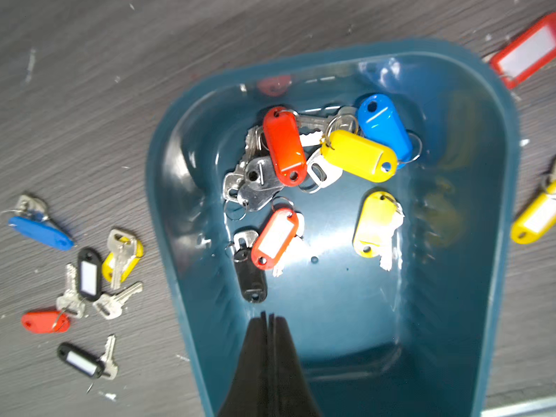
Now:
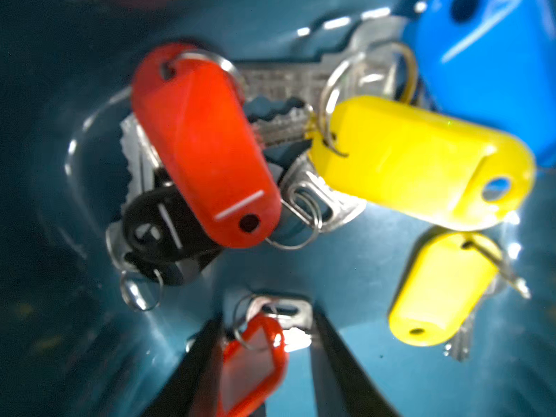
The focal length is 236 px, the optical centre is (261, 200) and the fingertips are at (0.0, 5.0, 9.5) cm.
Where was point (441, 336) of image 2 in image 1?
[378, 251]
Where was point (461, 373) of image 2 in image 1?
[388, 280]
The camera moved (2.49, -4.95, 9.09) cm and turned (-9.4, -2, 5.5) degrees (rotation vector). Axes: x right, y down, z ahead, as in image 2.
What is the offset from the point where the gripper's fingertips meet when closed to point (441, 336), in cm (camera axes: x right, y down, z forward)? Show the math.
In image 1: (378, 251)
Lens distortion: small
With the camera's turn undone = (378, 251) rotated by (9.4, 2, -5.5) degrees = (389, 200)
Parallax in y = 200 − 336 = -136 px
Pixels from centre = 200 − 200 = 0 px
Depth = (focal length × move down − pixels from centre × move ahead) / parallax = (236 × (-4.95) − 0 × 9.09) / (-136) = (-1168.2 − 0) / (-136) = -1168.2 / (-136) = 8.6 cm
Right of the camera ≈ 6.6 cm
Down from the camera ≈ 4.7 cm
From the fingertips = (right, down, depth) − fingertips = (6.6, 4.7, 8.6) − (0.0, 5.0, 9.5) = (6.6, -0.3, -0.9) cm
Between the fingers? no
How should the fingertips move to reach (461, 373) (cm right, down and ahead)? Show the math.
In image 1: (388, 280)
Lens distortion: small
With the camera's turn undone = (388, 280) rotated by (9.4, 2, -5.5) degrees = (399, 227)
Parallax in y = 227 − 373 = -146 px
Pixels from centre = 227 − 200 = 27 px
Depth = (focal length × move down − pixels from centre × move ahead) / parallax = (236 × (-4.95) − 27 × 9.09) / (-146) = (-1168.2 − 245.43) / (-146) = -1413.63 / (-146) = 9.7 cm
Right of the camera ≈ 8.2 cm
Down from the camera ≈ 6.7 cm
From the fingertips = (right, down, depth) − fingertips = (8.2, 6.7, 9.7) − (0.0, 5.0, 9.5) = (8.2, 1.7, 0.2) cm
Between the fingers? no
